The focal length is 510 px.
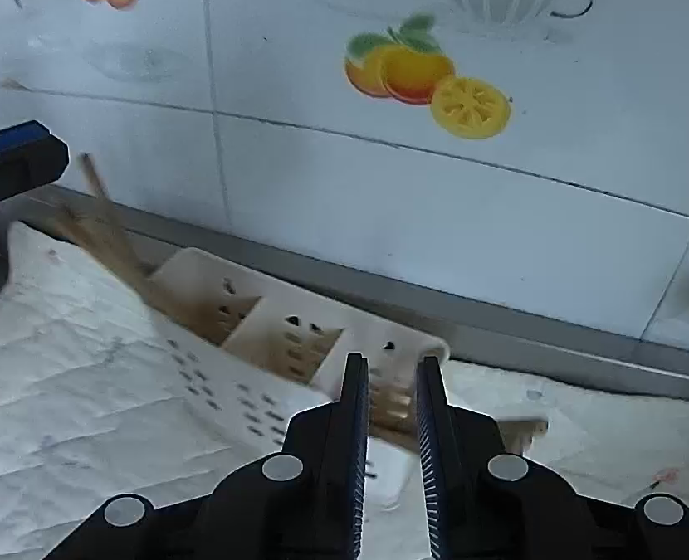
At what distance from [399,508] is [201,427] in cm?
17.3

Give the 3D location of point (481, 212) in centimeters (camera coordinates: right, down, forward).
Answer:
(8.7, -4.2, 31.4)

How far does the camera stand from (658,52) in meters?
0.207

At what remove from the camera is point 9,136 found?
16.7 cm

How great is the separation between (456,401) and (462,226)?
14.1 centimetres

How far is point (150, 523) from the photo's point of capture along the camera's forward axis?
68mm

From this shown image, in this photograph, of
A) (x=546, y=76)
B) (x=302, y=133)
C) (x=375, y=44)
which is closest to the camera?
(x=546, y=76)

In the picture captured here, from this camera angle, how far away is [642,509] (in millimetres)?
63

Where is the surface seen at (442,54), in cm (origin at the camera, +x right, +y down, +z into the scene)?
(5.3, -12.3, 25.7)

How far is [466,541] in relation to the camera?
0.226 feet

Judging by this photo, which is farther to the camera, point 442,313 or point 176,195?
point 176,195

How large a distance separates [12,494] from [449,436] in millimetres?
420

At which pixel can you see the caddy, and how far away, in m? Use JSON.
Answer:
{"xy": [263, 343], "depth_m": 0.344}

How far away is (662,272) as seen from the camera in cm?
28.7

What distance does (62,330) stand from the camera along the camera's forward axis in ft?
1.547

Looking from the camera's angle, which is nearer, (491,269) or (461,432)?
(461,432)

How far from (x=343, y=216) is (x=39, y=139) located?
0.740 feet

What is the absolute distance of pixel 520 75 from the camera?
248 millimetres
